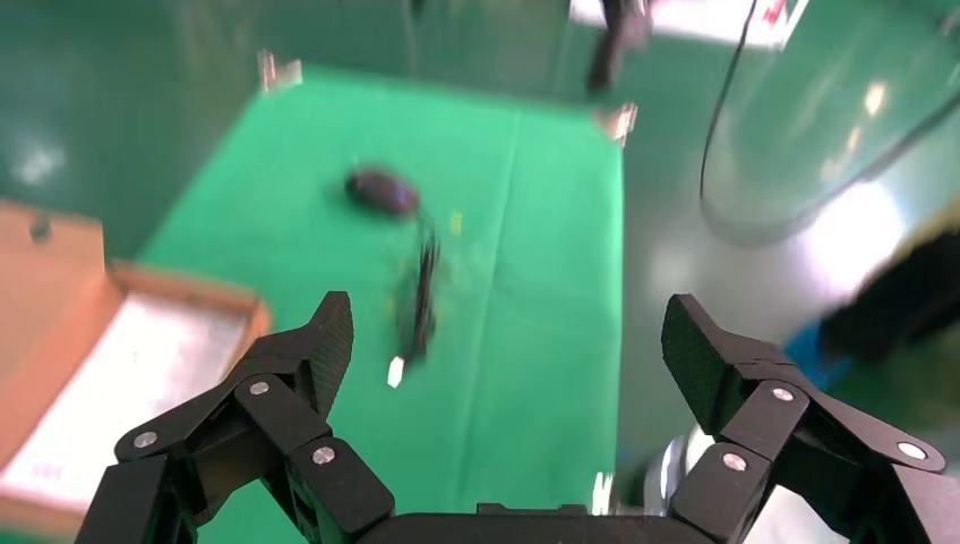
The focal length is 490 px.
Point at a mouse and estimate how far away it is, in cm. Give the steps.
Location: (383, 190)
Endpoints: (346, 178), (417, 204)
Span in pixels = sqrt((417 - 346)^2 + (204 - 178)^2) = 76 px
True span ≈ 10.0 cm
Depth = focal length * true span / span in pixels = 490 * 10.0 / 76 = 64.5 cm
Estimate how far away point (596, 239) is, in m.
0.644
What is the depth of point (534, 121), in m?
0.773
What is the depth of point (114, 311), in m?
0.535
